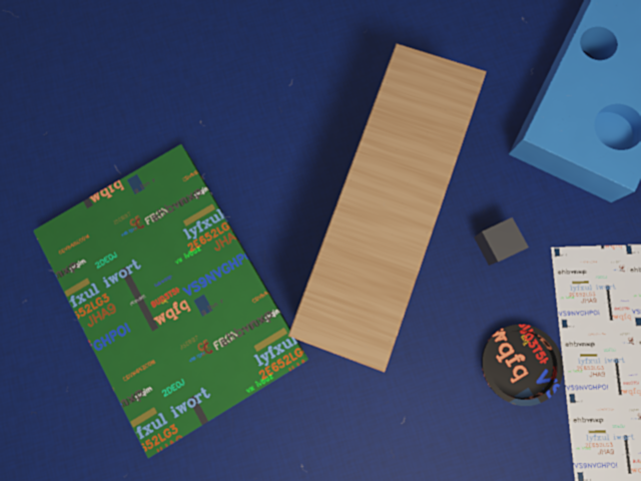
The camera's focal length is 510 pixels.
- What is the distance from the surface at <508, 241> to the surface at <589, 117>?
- 12.0 centimetres.
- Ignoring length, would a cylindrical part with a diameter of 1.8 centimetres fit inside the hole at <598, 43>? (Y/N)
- Y.
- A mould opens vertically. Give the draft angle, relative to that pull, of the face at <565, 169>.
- 0°.
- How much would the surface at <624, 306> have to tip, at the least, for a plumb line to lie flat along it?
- 90°.
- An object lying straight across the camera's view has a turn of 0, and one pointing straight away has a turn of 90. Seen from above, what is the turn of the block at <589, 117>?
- 62°.
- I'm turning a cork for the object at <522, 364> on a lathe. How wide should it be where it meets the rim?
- 5.4 centimetres.
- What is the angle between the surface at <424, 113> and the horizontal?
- 0°.
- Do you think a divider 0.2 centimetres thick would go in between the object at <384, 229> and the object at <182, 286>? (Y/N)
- Y.
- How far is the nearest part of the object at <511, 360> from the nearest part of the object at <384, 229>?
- 7.8 centimetres.
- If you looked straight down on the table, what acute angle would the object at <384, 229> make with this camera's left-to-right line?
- 70°.
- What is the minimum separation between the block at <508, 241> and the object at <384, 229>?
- 4.4 centimetres.
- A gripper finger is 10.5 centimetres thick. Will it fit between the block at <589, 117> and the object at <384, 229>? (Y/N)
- N.
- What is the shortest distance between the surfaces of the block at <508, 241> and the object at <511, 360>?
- 5.1 centimetres.
